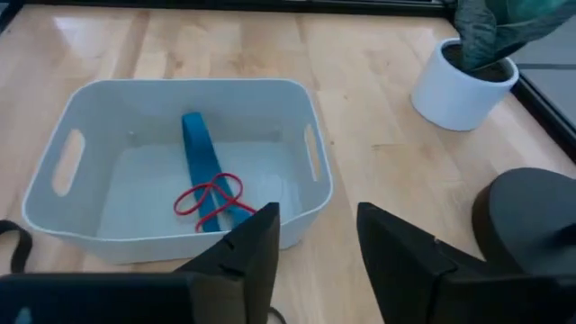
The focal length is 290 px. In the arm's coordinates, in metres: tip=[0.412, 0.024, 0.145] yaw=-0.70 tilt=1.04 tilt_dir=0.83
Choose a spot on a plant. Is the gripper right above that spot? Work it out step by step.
Plant: pixel (499, 23)
Where the gripper would land: (288, 307)
Error right in the picture ≈ 0.190 m
Error up in the picture ≈ 0.223 m
Picture right, in the arm's axes = (cos(yaw), sin(yaw)) = (cos(-0.70), sin(-0.70)) = (0.765, -0.644)
Picture up, in the arm's axes = (-sin(yaw), cos(yaw)) = (0.644, 0.765)
Move = error right * picture right + error up * picture up = 0.190 * (0.765, -0.644) + 0.223 * (0.644, 0.765) = (0.289, 0.048) m
New position = tip + move = (0.412, 0.024) + (0.289, 0.048) = (0.701, 0.072) m
Distance to move = sqrt(0.289^2 + 0.048^2) = 0.293 m
Lined up (within 0.02 m)? 0.293 >= 0.02, so no
